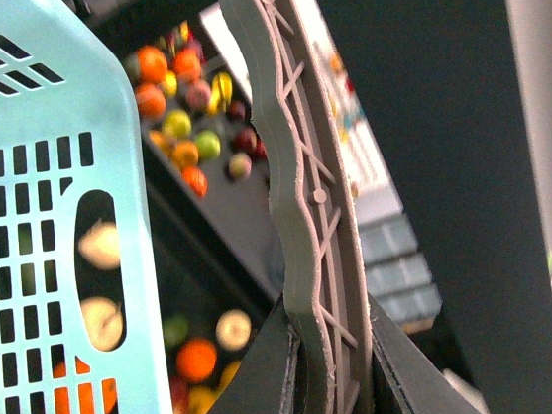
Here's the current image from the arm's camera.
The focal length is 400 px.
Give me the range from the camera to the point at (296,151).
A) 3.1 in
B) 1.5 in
A
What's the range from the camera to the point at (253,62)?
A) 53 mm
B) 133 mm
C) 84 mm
C
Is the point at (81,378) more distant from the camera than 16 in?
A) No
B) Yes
A
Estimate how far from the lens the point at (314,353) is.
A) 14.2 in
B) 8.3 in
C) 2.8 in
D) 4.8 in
C
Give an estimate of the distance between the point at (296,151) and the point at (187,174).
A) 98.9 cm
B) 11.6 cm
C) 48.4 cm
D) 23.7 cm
A
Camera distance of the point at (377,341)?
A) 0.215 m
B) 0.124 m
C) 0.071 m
C
